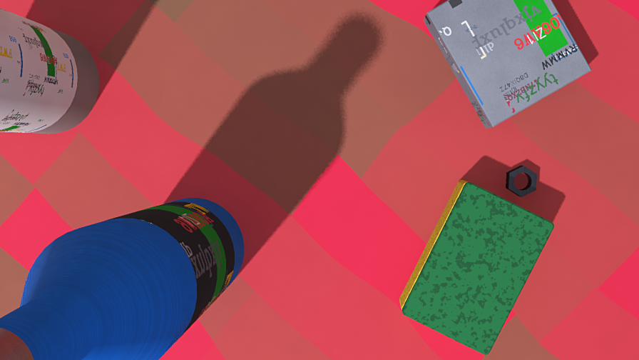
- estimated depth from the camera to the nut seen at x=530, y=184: 49 cm
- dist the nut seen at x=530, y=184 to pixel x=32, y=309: 35 cm
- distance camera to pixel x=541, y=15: 47 cm
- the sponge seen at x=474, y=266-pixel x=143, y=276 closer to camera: pixel x=143, y=276
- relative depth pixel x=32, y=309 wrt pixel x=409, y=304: -21 cm
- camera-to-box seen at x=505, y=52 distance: 47 cm
